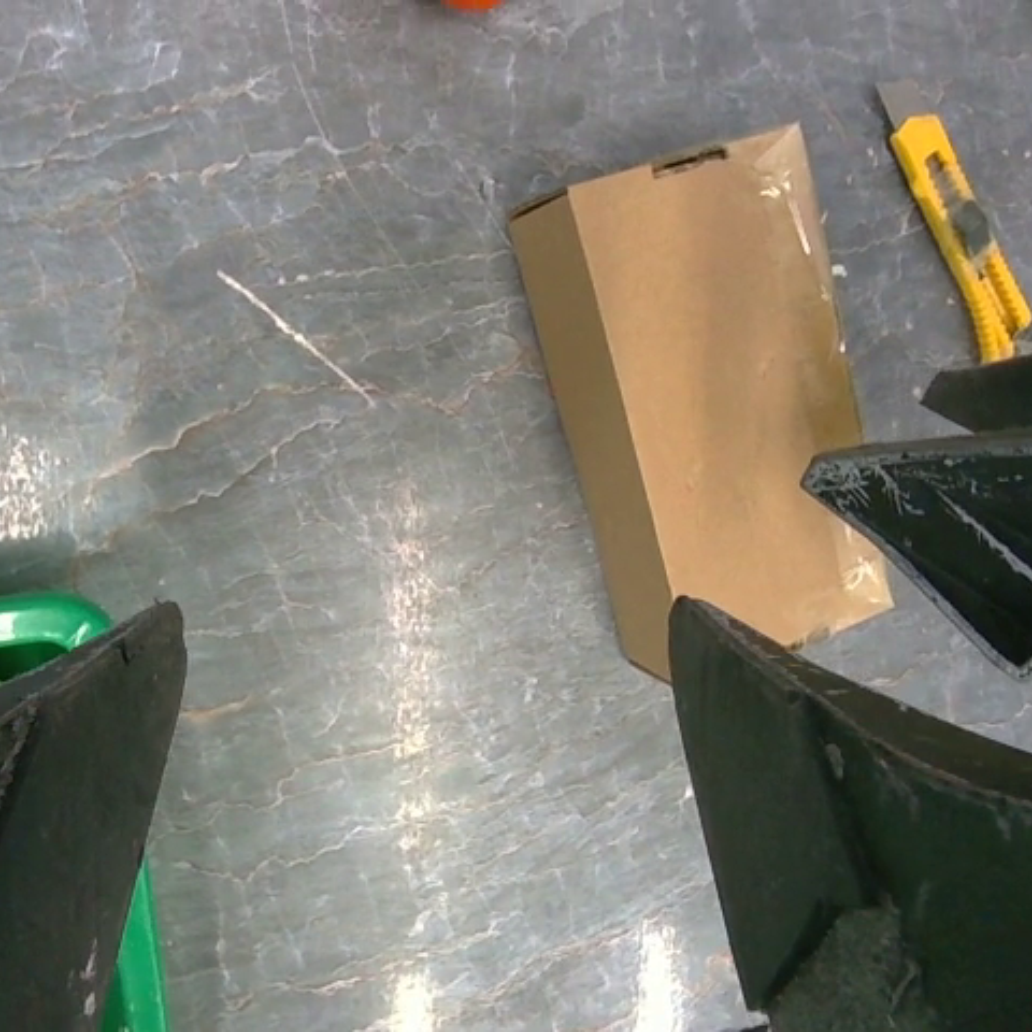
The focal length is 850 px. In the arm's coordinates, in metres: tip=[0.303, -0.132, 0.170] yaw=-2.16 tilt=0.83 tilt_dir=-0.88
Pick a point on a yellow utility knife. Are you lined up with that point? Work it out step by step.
Yellow utility knife: pixel (962, 226)
Going straight down, the gripper lands at: (293, 536)
Error right in the picture ≈ 0.285 m
Error up in the picture ≈ 0.124 m
Picture right, in the arm's axes = (cos(yaw), sin(yaw)) = (cos(-2.16), sin(-2.16)) = (-0.556, -0.831)
Picture up, in the arm's axes = (-sin(yaw), cos(yaw)) = (0.831, -0.556)
Move = error right × picture right + error up × picture up = 0.285 × (-0.556, -0.831) + 0.124 × (0.831, -0.556) = (-0.055, -0.306) m
Goal = tip + move = (0.303, -0.132) + (-0.055, -0.306) = (0.248, -0.438) m
Length of the move = √((-0.055)² + (-0.306)²) = 0.311 m
Lined up (within 0.02 m)? 0.311 ≥ 0.02, so no
